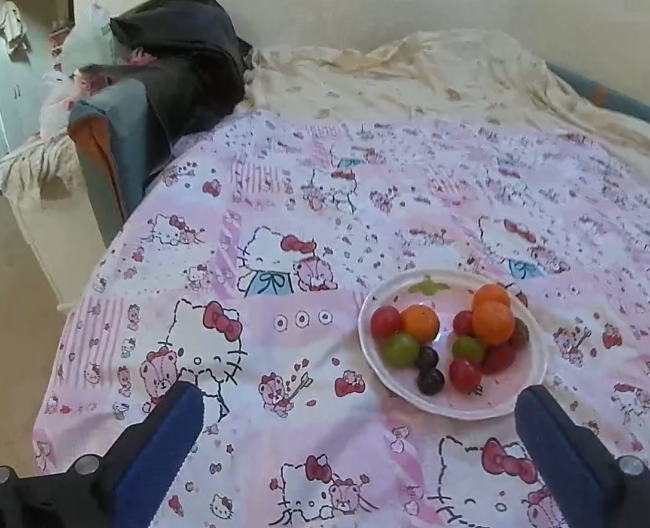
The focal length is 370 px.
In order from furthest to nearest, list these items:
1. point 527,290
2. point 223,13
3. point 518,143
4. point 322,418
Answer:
point 223,13
point 518,143
point 527,290
point 322,418

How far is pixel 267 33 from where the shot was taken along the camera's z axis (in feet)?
4.452

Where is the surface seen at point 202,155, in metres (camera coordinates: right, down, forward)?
(-0.191, -0.168, 0.531)

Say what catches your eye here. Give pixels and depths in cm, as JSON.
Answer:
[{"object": "pink Hello Kitty bedspread", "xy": [356, 219], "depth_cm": 52.3}, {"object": "white plate", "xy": [528, 375], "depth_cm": 30.7}, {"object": "cream blanket", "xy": [445, 70], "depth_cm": 124.8}]

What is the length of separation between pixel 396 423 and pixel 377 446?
3.1 centimetres

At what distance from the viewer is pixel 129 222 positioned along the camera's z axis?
41.5cm

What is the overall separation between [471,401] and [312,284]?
20.1 centimetres

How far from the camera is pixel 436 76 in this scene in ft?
4.031

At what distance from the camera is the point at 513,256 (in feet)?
1.473

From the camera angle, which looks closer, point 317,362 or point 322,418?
point 322,418

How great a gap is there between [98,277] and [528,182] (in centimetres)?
71.5

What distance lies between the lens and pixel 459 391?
31.3 cm

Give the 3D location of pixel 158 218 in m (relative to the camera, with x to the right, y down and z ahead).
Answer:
(-0.212, -0.058, 0.430)

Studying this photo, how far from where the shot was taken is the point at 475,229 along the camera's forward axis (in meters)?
0.503

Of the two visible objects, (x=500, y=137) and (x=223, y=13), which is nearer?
(x=500, y=137)

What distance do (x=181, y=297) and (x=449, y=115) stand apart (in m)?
0.929

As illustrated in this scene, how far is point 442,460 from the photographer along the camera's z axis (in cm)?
25.8

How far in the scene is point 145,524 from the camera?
0.064m
